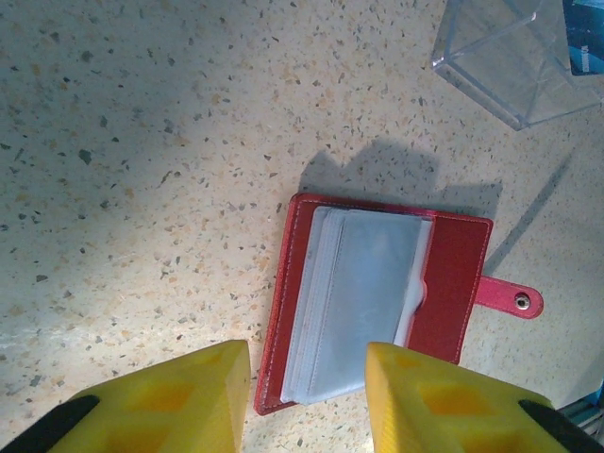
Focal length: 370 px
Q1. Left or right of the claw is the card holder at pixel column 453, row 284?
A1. Right.

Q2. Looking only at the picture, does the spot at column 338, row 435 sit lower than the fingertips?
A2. Yes.

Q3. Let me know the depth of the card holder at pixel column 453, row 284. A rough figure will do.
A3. ~233 millimeters.

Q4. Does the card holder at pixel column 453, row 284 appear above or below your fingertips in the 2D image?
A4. Above.

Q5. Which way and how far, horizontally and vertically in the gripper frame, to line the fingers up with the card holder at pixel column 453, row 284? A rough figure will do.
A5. 93 millimeters right / 66 millimeters down.

